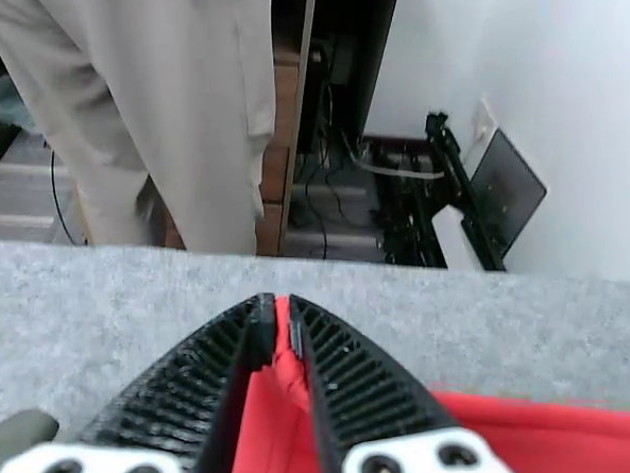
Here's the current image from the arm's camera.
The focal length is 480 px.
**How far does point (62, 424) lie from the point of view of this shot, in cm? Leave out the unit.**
31.7

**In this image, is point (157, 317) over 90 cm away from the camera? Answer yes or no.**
No.

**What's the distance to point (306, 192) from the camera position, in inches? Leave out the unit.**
57.3

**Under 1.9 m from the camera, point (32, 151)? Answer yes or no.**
Yes.

